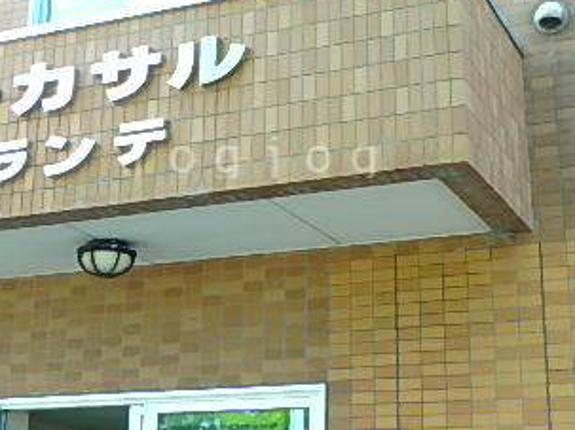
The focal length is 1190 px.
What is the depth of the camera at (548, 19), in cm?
497.9
